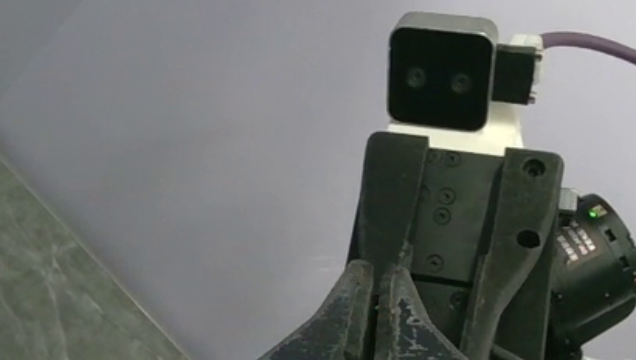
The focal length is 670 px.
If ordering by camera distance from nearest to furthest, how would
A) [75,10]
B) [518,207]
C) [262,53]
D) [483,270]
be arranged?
[483,270]
[518,207]
[262,53]
[75,10]

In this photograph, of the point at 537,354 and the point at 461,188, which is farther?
the point at 461,188

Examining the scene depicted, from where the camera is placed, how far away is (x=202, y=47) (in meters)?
0.868

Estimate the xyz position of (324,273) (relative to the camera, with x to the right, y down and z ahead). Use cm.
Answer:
(1.1, 12.0, 86.0)

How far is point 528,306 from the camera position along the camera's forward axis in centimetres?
21.1

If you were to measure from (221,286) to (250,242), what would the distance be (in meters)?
0.072

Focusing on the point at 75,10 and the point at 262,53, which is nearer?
the point at 262,53

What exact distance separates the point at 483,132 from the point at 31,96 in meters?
0.802

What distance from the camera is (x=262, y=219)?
2.858 feet

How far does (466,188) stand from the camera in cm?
23.9

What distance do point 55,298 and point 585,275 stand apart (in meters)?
0.624

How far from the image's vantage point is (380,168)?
0.779 feet

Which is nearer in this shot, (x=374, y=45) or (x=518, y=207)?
(x=518, y=207)

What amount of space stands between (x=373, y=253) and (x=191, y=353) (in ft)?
2.480

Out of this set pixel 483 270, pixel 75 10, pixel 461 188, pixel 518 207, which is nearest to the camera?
pixel 483 270

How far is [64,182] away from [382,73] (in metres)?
0.448

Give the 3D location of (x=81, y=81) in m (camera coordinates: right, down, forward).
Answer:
(-0.301, -0.127, 0.915)

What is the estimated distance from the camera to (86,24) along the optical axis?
90.6cm

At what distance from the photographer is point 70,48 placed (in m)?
0.915

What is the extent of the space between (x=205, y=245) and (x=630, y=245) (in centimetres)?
66.3

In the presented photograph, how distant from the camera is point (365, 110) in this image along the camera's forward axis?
823 millimetres

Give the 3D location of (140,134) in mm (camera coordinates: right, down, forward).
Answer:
(-224, -58, 901)

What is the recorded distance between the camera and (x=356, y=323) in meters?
0.104
